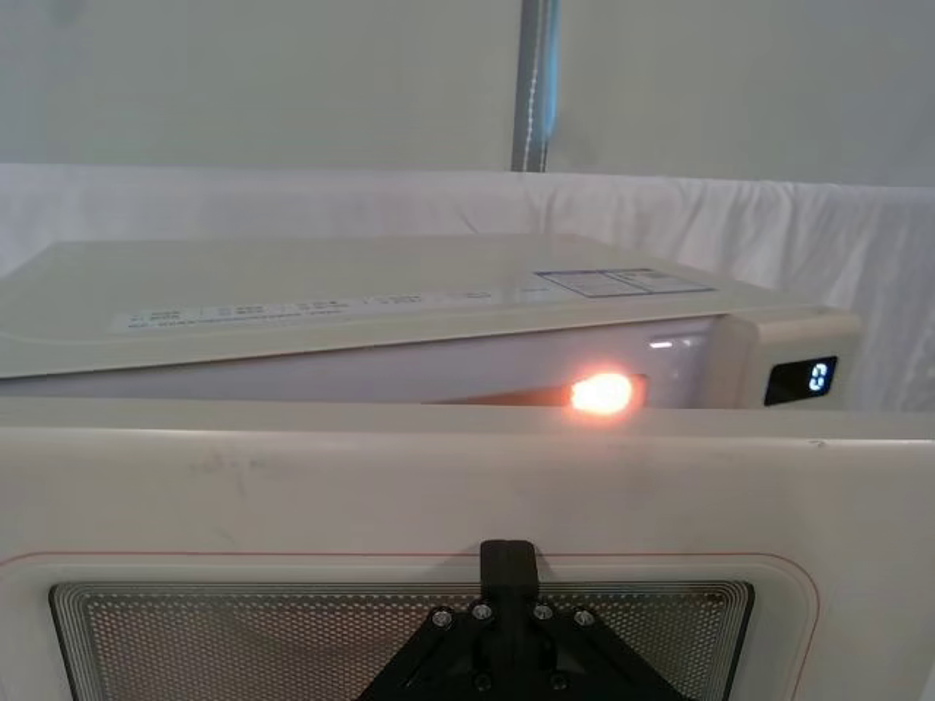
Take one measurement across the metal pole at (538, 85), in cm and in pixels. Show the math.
Actual size ≈ 6.0 cm
Opposite edges: (515, 84), (556, 87)
Size in pixels = √((556 - 515)² + (87 - 84)²) = 41 px
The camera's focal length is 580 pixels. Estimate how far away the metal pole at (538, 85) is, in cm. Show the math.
Distance from the camera = focal length × actual size / size in pixels = 580 × 6.0 / 41 = 84.9 cm
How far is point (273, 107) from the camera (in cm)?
70.3
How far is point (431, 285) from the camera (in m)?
0.323
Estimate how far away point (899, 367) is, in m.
0.901
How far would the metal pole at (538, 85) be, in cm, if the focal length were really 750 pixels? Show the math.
Distance from the camera = focal length × actual size / size in pixels = 750 × 6.0 / 41 = 109.8 cm
